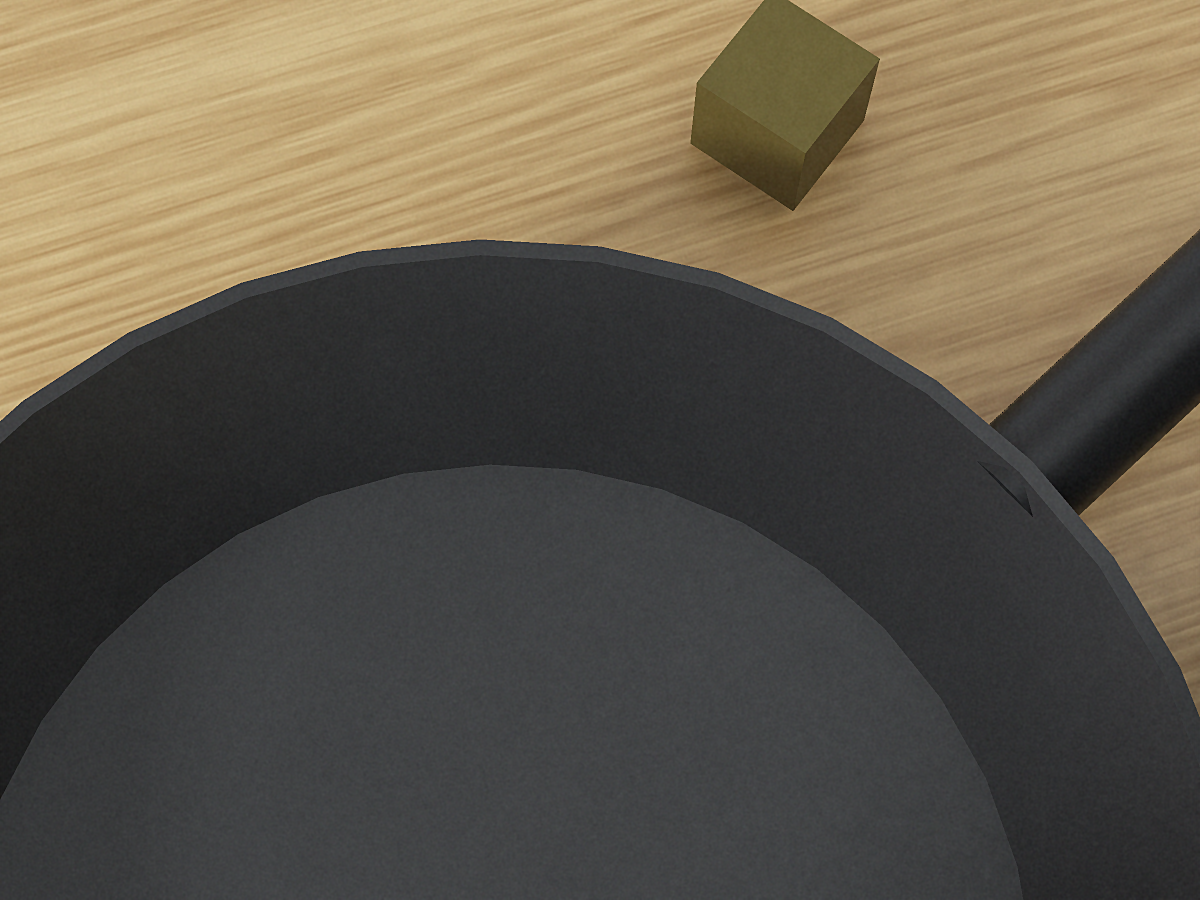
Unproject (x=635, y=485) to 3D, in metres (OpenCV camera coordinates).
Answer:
(0.007, 0.007, 0.418)

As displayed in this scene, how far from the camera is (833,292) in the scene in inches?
17.18

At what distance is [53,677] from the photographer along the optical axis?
40.1 centimetres

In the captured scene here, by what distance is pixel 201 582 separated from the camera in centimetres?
41.1

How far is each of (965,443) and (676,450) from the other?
5.7 cm

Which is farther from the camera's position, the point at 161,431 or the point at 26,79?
the point at 26,79

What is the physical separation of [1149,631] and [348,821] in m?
0.142

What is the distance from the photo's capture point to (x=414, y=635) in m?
0.408

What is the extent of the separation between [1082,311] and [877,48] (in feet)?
0.224

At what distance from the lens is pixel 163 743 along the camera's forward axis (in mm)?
401

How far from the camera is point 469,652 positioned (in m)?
0.407

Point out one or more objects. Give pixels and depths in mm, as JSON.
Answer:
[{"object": "cube", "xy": [782, 100], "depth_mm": 422}]

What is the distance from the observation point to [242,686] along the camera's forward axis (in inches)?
15.93

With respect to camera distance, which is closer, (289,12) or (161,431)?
(161,431)

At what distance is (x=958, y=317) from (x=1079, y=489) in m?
0.065

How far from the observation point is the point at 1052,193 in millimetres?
444

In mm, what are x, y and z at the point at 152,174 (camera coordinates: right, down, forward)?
(-88, -54, 443)
